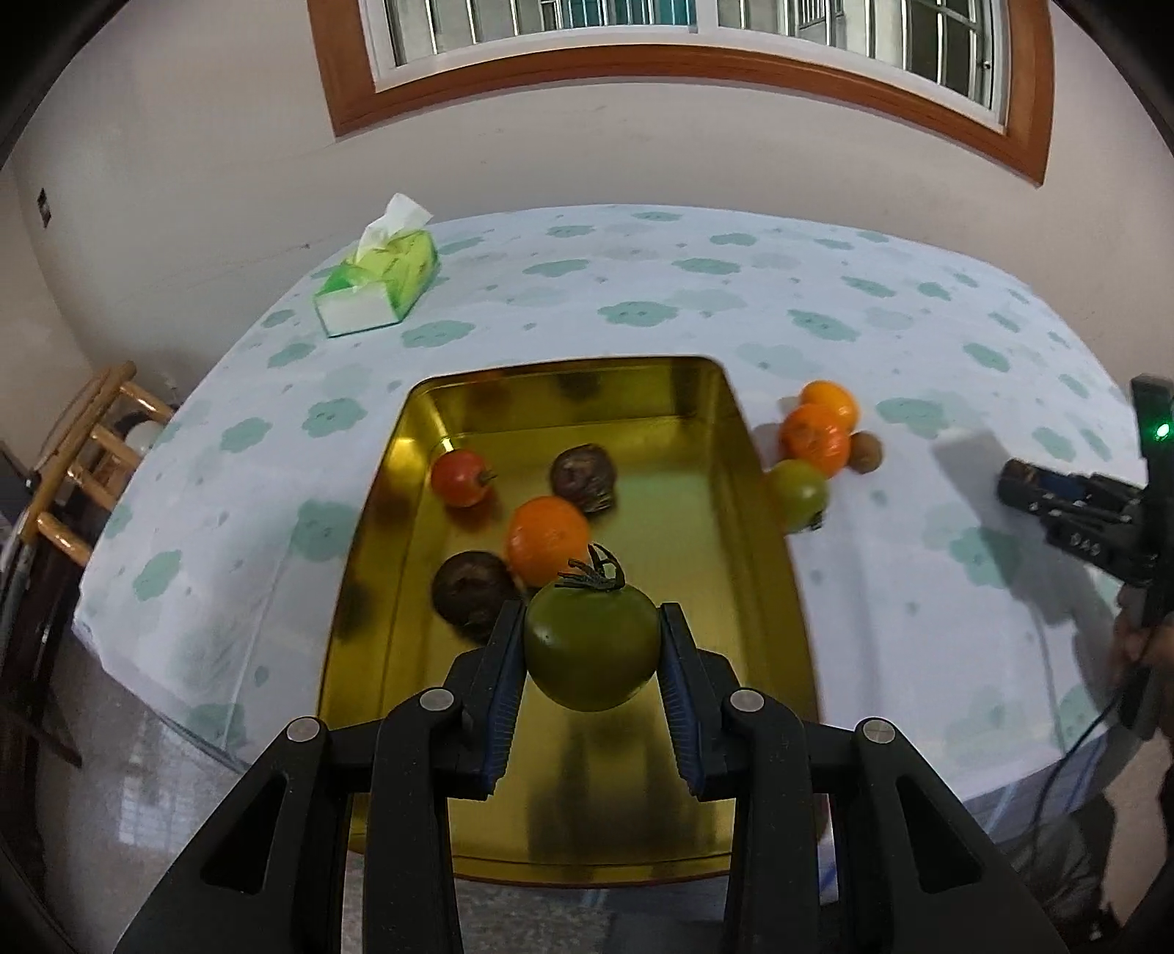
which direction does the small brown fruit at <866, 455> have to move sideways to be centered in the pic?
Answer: left
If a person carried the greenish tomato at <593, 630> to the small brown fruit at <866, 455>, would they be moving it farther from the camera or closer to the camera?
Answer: farther
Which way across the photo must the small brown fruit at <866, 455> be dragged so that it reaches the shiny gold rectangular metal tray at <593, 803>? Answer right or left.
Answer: left
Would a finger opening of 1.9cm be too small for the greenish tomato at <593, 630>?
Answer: yes
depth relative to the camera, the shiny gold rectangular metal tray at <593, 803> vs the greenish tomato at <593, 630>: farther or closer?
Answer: farther
